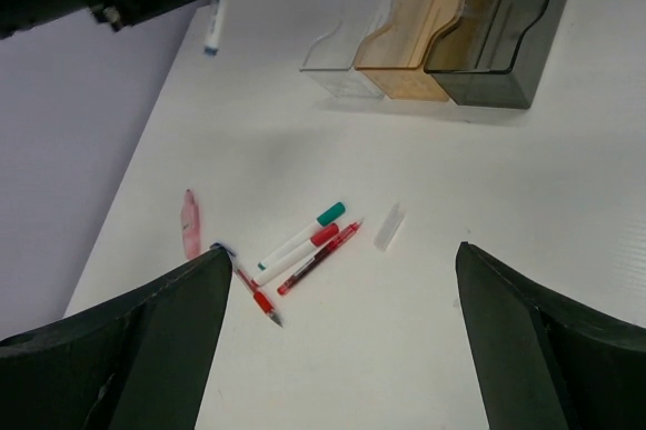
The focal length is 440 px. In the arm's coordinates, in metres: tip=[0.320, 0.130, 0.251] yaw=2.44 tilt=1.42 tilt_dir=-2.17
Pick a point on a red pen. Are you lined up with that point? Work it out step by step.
Red pen: at (351, 229)
Where the gripper would land if lowered straight down: (529, 352)
Gap right in the picture ≈ -0.144 m
Gap up in the picture ≈ 0.132 m
Picture right, in the arm's axes = (cos(yaw), sin(yaw)) = (cos(2.44), sin(2.44)) = (-0.764, 0.645)
Picture up, in the arm's axes = (-sin(yaw), cos(yaw)) = (-0.645, -0.764)
Move = gap right × picture right + gap up × picture up = -0.144 × (-0.764, 0.645) + 0.132 × (-0.645, -0.764) = (0.025, -0.194) m
Target = tip + move = (0.320, 0.130) + (0.025, -0.194) = (0.345, -0.064) m
Length of the move = √(0.025² + (-0.194)²) = 0.196 m
Lined up (within 0.02 m)? 0.196 ≥ 0.02, so no
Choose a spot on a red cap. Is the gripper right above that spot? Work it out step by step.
Red cap: at (327, 233)
Where the gripper would land if lowered straight down: (529, 352)
Gap right in the picture ≈ -0.175 m
Gap up in the picture ≈ 0.135 m
Picture right, in the arm's axes = (cos(yaw), sin(yaw)) = (cos(2.44), sin(2.44)) = (-0.764, 0.645)
Picture up, in the arm's axes = (-sin(yaw), cos(yaw)) = (-0.645, -0.764)
Move = gap right × picture right + gap up × picture up = -0.175 × (-0.764, 0.645) + 0.135 × (-0.645, -0.764) = (0.047, -0.216) m
Target = tip + move = (0.320, 0.130) + (0.047, -0.216) = (0.367, -0.086) m
Length of the move = √(0.047² + (-0.216)²) = 0.221 m
Lined up (within 0.02 m)? 0.221 ≥ 0.02, so no
